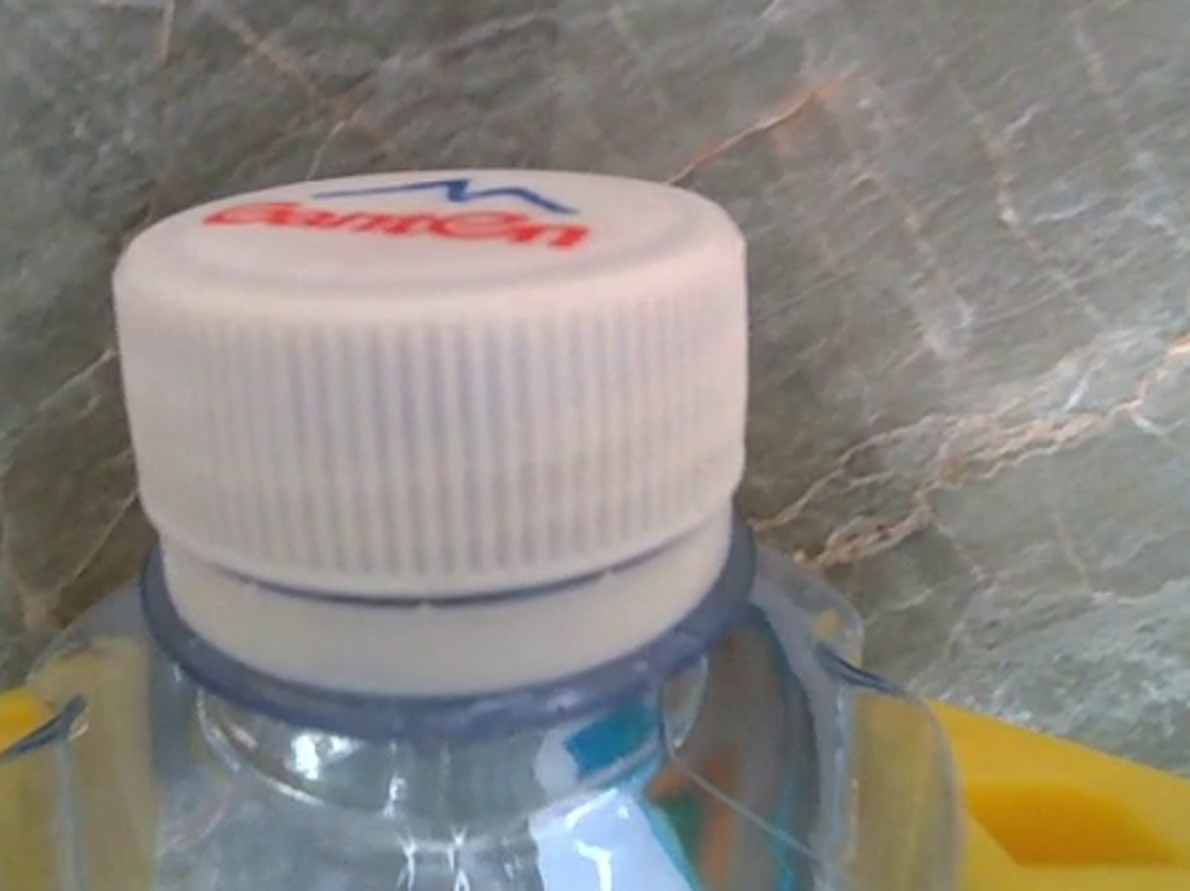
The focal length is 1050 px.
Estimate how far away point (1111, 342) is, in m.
0.092
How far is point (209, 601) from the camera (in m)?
0.068
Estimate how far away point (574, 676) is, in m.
0.066
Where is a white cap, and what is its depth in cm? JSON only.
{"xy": [417, 390], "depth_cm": 6.0}
